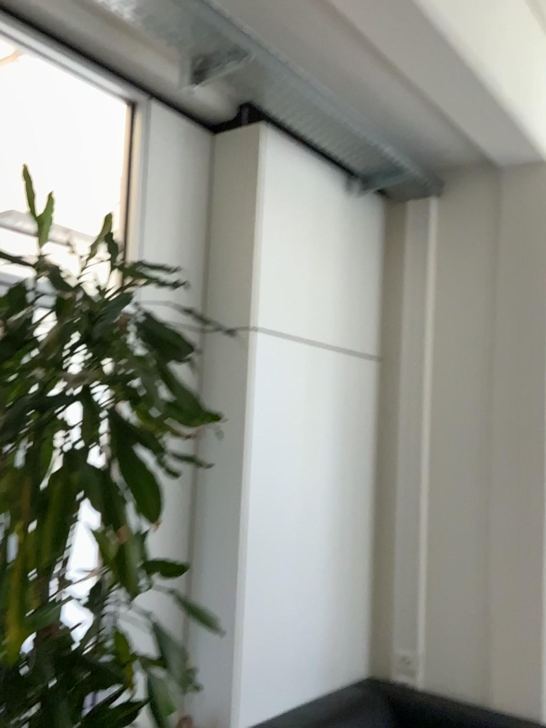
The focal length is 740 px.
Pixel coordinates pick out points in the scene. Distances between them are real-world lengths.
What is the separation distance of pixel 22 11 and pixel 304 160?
1.33 meters

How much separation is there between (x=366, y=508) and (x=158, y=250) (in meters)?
1.63

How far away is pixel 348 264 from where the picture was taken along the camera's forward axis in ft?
11.7

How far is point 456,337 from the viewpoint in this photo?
352 cm

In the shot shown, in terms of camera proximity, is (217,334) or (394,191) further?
(394,191)

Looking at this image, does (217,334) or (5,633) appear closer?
(5,633)

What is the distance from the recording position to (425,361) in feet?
11.8

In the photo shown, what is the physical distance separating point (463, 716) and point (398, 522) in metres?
0.88

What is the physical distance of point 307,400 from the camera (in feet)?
10.6

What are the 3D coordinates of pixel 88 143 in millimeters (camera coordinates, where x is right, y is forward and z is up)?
(-1075, 4320, 1287)

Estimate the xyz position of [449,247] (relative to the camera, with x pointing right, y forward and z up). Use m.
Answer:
(0.85, 3.59, 0.56)

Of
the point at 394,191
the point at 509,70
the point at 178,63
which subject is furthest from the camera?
the point at 394,191

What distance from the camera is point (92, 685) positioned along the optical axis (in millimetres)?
1679

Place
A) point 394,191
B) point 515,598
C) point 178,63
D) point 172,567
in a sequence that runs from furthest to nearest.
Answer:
point 394,191 → point 515,598 → point 178,63 → point 172,567

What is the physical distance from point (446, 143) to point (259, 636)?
2.19 m

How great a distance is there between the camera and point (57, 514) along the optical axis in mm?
1603

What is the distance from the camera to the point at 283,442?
121 inches

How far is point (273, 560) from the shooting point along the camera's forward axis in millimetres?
2985

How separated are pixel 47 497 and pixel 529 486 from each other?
233 centimetres

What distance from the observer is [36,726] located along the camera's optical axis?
148 centimetres

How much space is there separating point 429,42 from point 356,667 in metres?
2.66

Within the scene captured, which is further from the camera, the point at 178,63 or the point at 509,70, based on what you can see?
the point at 509,70

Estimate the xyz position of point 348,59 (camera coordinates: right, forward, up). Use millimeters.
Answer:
(264, 2594, 1054)
